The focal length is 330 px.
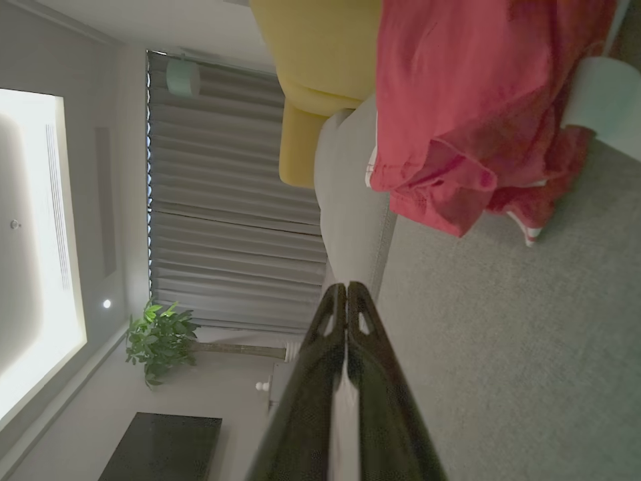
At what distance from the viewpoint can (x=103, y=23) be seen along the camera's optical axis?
7.817ft

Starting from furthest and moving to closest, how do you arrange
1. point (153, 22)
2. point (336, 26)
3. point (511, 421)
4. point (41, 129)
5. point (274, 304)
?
point (274, 304)
point (41, 129)
point (153, 22)
point (336, 26)
point (511, 421)

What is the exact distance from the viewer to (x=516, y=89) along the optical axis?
4.55 inches

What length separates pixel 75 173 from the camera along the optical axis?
9.758ft

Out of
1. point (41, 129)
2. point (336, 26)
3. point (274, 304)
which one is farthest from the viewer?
point (274, 304)

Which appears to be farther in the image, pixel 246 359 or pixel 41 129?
pixel 246 359

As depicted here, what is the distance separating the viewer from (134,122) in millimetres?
3494

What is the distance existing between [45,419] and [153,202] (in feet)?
7.258

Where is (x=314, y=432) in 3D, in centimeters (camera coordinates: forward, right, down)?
(5.8, -0.1, 3.5)

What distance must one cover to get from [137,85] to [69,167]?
106.8 cm

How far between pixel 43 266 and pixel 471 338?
340.6 centimetres

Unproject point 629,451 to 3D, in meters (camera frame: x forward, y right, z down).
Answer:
(0.097, 0.107, 0.072)

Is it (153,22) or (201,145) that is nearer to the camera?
(153,22)

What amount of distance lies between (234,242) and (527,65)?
155.18 inches

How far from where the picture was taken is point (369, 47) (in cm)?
67.6

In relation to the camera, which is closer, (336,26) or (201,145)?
(336,26)

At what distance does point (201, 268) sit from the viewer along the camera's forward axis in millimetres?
3979

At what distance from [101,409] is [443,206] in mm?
3583

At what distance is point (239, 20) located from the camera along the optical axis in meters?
1.815

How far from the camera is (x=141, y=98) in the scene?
3436 millimetres

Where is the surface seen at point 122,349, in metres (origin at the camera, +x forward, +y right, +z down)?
(3.534, -2.106, 1.166)

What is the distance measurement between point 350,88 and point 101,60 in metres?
2.999

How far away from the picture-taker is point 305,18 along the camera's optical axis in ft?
1.984
